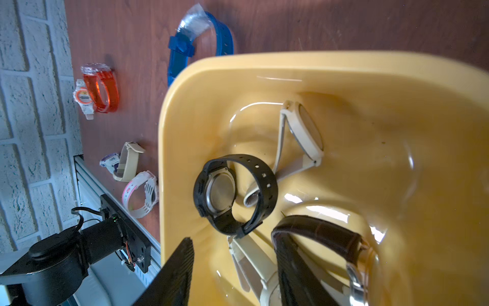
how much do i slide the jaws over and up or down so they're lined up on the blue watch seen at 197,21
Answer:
3.5 cm to the left, 11.4 cm up
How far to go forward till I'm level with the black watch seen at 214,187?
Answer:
5.4 cm
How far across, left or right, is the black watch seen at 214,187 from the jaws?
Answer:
1.9 cm to the left
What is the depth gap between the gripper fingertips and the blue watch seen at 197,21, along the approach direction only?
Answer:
11.8 cm
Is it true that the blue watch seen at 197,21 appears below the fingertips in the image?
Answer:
no
